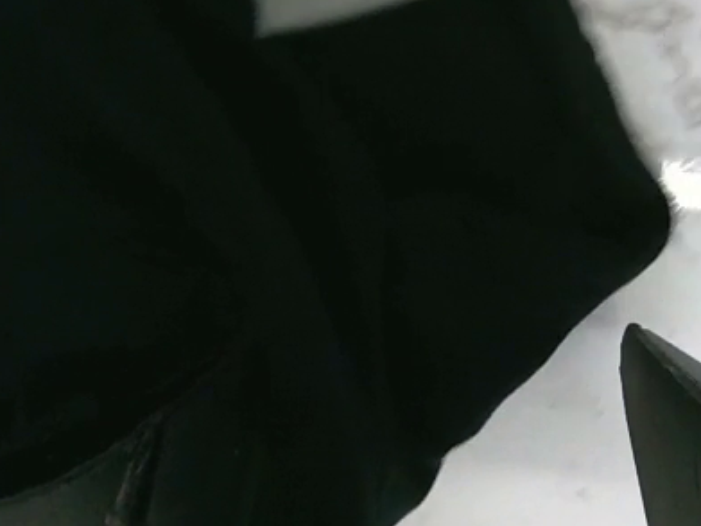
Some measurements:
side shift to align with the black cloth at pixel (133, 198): Left: 2.2 inches
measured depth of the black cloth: 5.0 inches
